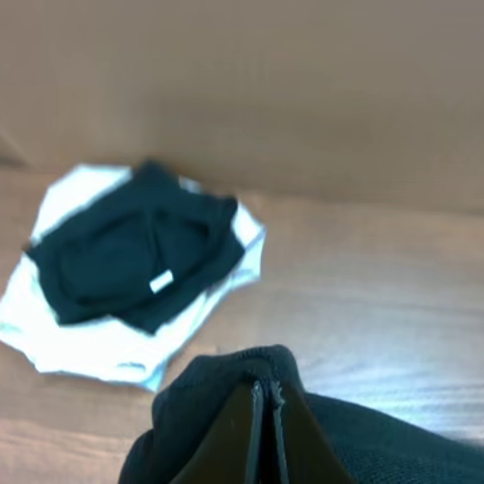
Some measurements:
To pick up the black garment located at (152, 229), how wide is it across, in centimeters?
22.3

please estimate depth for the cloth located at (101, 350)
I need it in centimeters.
48.0

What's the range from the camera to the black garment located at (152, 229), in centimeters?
50.3

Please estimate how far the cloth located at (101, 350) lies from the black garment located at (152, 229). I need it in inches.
5.7

